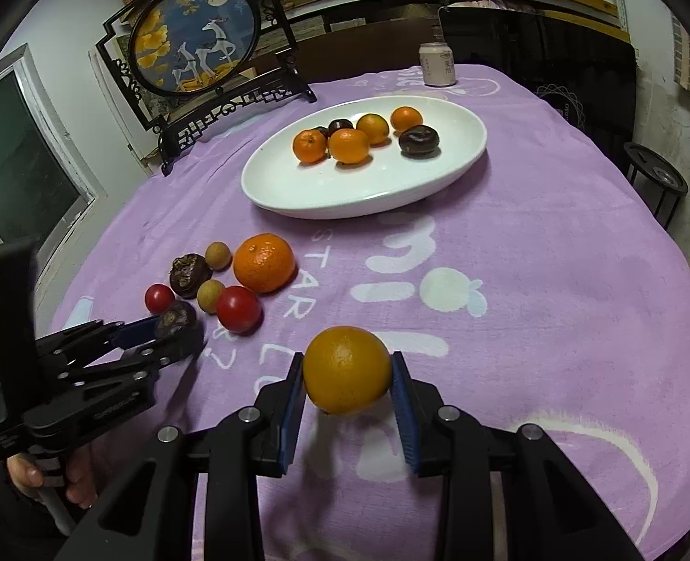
Is the drink can located at <437, 64> in front of the yellow-orange citrus located at <347, 369>, as seen from the camera? Format: JSON -> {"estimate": false}
The surface at <557, 267> and the surface at <131, 243>: how much farther off is the second one? Use cm. Round it. Format: JSON -> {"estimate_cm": 20}
Find the distance between the surface at <522, 197> and the camera. Use cm. Round it. Format: JSON -> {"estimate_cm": 19}
Need depth of the surface at <504, 86> from the camera. Use cm. Round it. Format: JSON -> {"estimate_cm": 36}
Let me know the depth of the surface at <235, 315>. Use cm. Round it. Format: JSON -> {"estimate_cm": 17}
